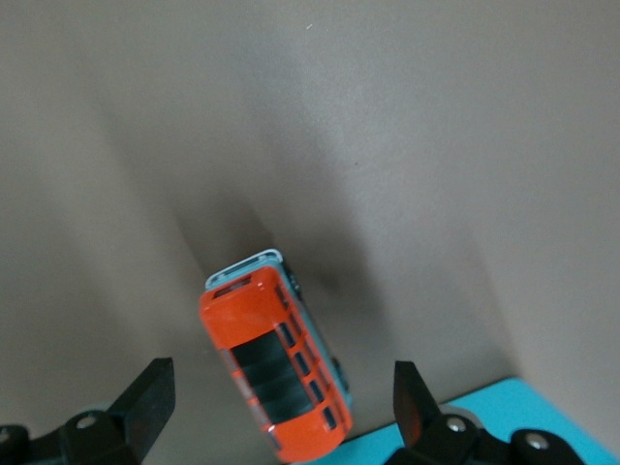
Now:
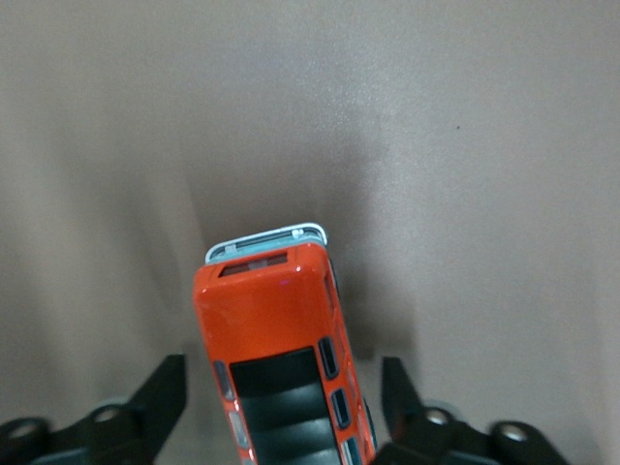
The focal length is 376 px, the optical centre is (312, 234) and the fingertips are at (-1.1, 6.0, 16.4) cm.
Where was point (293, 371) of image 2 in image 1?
[266, 346]
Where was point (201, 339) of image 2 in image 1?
[210, 337]
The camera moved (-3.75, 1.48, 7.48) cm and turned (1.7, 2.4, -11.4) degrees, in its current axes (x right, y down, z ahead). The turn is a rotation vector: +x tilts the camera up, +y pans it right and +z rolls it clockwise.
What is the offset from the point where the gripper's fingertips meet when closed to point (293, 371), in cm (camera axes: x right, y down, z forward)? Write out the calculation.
Same point in image 1: (266, 346)
Lens distortion: small
With the camera's turn undone = (266, 346) rotated by (-1.7, -2.4, 11.4) degrees = (227, 346)
Shift in x = 227 − 293 = -66 px
Pixels from centre = 227 − 312 = -85 px
Depth = (focal length × move right − pixels from centre × move ahead) ÷ shift = (376 × (-3.75) − (-85) × 7.48) ÷ (-66) = (-1410 − (-635.8)) ÷ (-66) = -774.2 ÷ (-66) = 11.7 cm
Right of the camera = (x − centre x) × depth ÷ focal length = (293 − 312) × 11.7 ÷ 376 = -0.6 cm
Down from the camera = (y − centre y) × depth ÷ focal length = (371 − 234) × 11.7 ÷ 376 = 4.3 cm
Offset = (right, down, depth) − fingertips = (-0.6, 4.3, 11.7) − (-1.1, 6.0, 16.4) = (0.5, -1.7, -4.7) cm
Is that point where the fingertips would close? no
